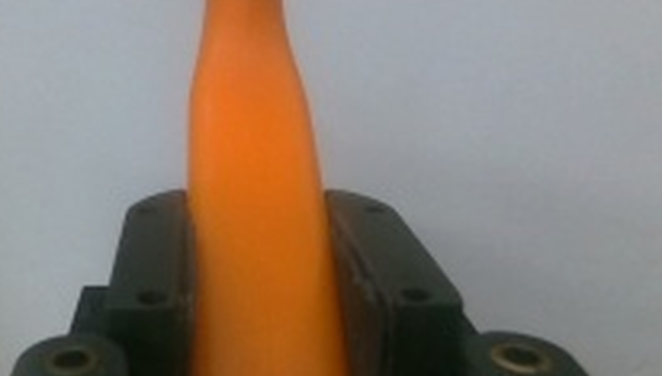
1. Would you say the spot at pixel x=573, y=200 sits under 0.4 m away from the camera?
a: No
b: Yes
b: Yes
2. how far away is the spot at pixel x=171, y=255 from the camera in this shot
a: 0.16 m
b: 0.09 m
b: 0.09 m
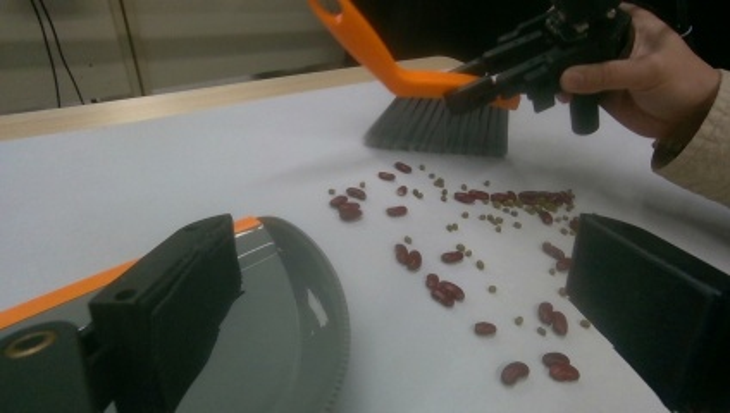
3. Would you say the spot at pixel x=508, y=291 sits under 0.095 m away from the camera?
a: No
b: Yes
a: No
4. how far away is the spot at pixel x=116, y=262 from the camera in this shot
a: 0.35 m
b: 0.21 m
b: 0.21 m
